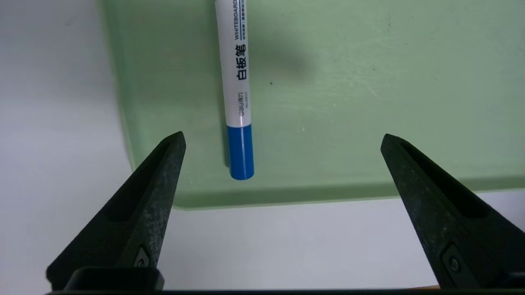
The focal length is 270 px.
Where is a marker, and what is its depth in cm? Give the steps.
Pixel: (238, 98)
Edges: (223, 90), (248, 88)
Apparent size = √((248 - 223)² + (90 - 88)²) = 25 px
Physical size ≈ 1.5 cm
Depth = focal length × physical size / apparent size = 270 × 1.5 / 25 = 16.2 cm
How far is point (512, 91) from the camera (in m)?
0.19
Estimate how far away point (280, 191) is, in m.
0.20
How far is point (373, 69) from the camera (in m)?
0.17
